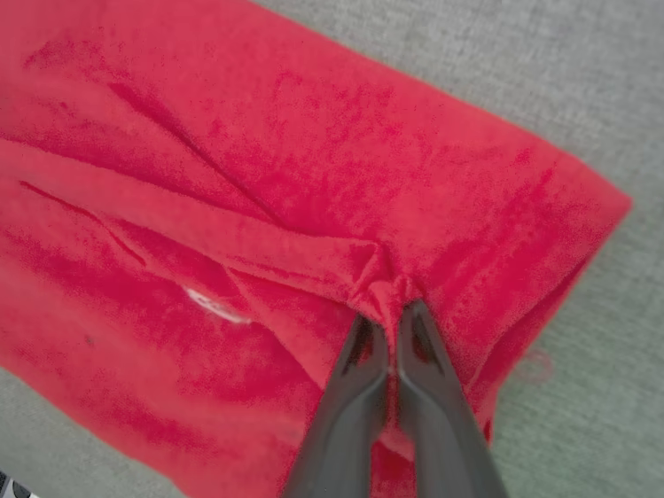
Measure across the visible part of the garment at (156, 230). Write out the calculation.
Physical size: about 13.7 cm
Edge pixels: (68, 413), (264, 10)
Size in pixels = sqrt((264 - 68)^2 + (413 - 10)^2) = 448 px
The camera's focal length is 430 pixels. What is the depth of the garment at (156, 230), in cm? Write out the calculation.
Distance = focal length * physical size / size in pixels = 430 * 13.7 / 448 = 13.1 cm
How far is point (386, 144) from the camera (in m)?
0.11
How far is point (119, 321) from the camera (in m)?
0.13
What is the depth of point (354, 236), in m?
0.11
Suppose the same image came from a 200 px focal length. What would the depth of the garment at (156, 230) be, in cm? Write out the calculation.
Distance = focal length * physical size / size in pixels = 200 * 13.7 / 448 = 6.1 cm
